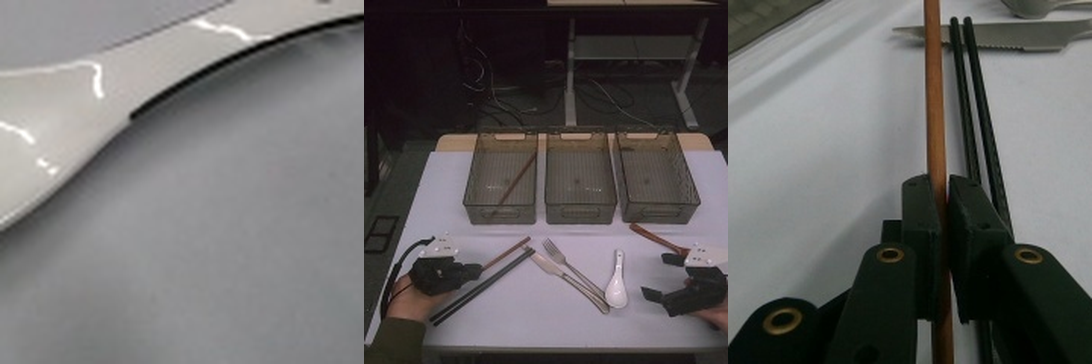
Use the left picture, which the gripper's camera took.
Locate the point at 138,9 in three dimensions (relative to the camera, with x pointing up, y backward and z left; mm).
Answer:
(42, -184, 10)

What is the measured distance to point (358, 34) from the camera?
6.80 inches

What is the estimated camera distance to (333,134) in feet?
0.521

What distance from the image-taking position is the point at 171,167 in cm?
15.9

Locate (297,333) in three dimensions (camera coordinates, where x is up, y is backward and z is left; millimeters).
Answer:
(-25, -137, -19)

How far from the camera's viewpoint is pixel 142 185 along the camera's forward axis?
0.157m

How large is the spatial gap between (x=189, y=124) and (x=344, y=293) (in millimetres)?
48

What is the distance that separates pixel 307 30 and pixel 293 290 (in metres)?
0.055

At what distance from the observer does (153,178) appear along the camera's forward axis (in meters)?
0.158

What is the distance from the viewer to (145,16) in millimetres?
183

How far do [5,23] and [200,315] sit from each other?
0.089 meters

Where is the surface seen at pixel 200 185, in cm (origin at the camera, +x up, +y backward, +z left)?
(0.0, -15.6, -0.4)

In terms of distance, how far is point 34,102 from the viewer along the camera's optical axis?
0.156 meters

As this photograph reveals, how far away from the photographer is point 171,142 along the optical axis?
16.2cm

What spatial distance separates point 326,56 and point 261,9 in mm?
19

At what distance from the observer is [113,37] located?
180mm

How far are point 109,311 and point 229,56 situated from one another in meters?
0.055
